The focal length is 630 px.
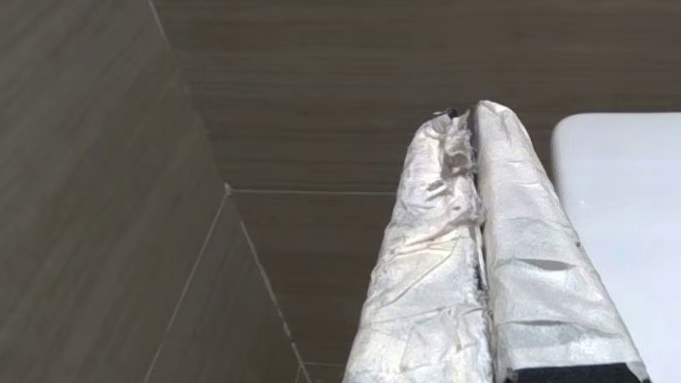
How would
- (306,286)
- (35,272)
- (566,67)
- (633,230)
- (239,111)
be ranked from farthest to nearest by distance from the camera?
(306,286)
(239,111)
(566,67)
(35,272)
(633,230)

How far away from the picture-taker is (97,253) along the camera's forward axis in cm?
41.3

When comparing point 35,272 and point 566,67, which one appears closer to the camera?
point 35,272

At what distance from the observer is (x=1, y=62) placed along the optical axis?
0.333 meters

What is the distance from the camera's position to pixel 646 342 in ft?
0.797

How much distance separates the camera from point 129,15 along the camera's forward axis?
1.445ft

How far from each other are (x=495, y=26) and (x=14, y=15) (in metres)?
0.301

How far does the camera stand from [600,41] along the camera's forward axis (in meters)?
0.429

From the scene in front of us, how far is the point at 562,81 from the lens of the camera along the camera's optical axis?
45.6 centimetres

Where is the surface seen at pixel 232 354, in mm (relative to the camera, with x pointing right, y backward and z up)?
(-101, -614, -155)

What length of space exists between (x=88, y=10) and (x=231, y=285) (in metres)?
0.296

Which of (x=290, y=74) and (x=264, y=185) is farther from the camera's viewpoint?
(x=264, y=185)

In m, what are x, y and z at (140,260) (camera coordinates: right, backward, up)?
(-0.140, -0.462, -0.048)

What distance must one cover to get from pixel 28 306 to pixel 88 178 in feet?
0.274

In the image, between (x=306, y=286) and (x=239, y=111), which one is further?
(x=306, y=286)

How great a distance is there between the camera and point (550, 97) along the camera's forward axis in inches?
18.40

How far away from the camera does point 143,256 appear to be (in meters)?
0.464

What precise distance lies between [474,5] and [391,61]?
0.078 meters

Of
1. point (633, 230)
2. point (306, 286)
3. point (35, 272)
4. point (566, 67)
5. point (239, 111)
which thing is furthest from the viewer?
point (306, 286)

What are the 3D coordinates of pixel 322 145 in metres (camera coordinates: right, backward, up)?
(-0.014, -0.546, 0.040)

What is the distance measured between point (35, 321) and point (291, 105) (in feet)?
0.813

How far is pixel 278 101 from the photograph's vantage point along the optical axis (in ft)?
1.707

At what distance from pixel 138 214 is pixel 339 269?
260 millimetres
